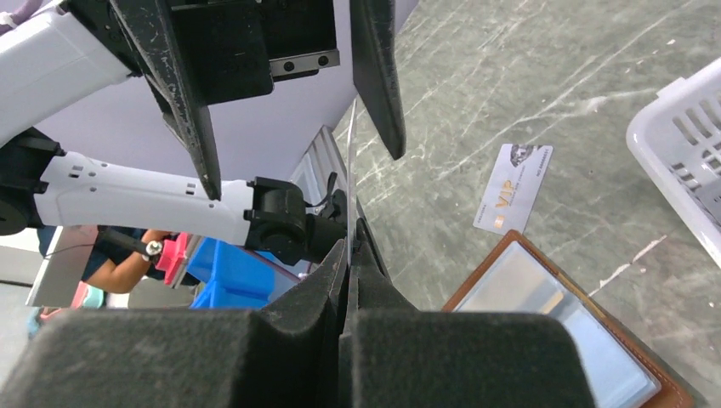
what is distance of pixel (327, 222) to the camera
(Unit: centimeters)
approx. 49.3 centimeters
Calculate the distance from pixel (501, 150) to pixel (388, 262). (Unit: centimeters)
approx. 18.2 centimeters
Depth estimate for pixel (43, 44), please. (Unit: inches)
approx. 9.6 inches
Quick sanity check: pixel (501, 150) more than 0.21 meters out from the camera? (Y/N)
Y
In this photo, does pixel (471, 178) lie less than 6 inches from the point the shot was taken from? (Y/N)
N
